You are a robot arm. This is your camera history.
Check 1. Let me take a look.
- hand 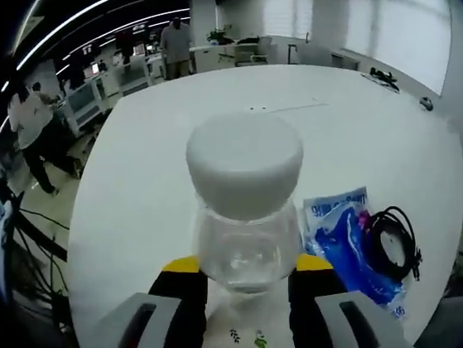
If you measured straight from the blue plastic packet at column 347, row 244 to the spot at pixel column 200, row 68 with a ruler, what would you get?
~319.3 cm
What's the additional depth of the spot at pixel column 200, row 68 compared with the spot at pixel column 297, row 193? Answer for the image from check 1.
~238.0 cm
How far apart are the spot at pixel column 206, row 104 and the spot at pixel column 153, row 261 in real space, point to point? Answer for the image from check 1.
~43.3 cm
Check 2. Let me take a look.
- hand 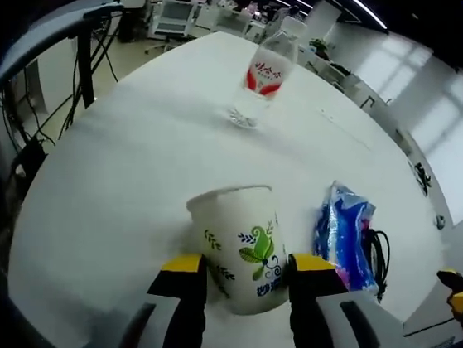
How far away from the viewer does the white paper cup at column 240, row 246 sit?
~9.1 cm
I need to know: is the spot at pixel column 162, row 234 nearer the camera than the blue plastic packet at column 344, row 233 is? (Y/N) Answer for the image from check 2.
Y
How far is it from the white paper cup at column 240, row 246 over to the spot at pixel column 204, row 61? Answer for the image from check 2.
~44.4 cm
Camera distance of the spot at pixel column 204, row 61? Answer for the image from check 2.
~38.1 cm
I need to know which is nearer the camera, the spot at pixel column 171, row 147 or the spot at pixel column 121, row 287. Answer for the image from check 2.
The spot at pixel column 121, row 287
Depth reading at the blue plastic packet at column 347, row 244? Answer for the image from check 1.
~14.7 cm
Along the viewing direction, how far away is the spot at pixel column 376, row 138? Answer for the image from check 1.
~33.3 cm
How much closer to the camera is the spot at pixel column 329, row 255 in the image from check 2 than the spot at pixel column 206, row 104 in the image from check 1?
32.8 cm
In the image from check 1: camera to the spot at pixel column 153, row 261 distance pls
~18.9 cm
